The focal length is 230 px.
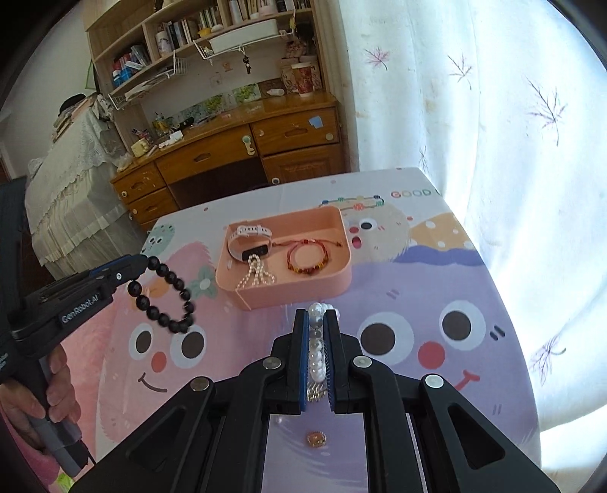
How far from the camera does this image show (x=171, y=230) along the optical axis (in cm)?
47.7

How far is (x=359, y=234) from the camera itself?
362 mm

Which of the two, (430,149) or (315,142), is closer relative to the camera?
(430,149)

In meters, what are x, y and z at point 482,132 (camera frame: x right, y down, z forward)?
(0.205, -0.156, 0.194)

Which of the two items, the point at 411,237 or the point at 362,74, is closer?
the point at 411,237

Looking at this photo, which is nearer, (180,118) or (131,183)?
(131,183)

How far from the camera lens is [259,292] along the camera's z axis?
0.912 feet

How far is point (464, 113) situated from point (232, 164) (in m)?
0.998

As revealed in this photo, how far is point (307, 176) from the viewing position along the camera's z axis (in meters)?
0.989

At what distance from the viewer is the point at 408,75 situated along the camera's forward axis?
0.371 m

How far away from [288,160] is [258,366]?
974 mm

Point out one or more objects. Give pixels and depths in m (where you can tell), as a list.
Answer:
- pearl bracelet [317, 357]
- pink tray [304, 290]: 0.282 m
- red cord bracelet [308, 258]
- cartoon-print tablecloth [417, 303]: 0.271 m
- pearl strand [258, 277]
- white watch [250, 231]: 0.324 m

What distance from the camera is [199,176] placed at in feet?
3.662

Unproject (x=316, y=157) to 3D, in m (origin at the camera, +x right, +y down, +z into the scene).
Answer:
(0.011, -0.439, 0.923)

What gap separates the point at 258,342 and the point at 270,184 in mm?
867

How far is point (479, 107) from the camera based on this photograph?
6.99 inches

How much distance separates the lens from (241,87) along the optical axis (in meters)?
1.054

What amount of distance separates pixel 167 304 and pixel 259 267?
0.182 m
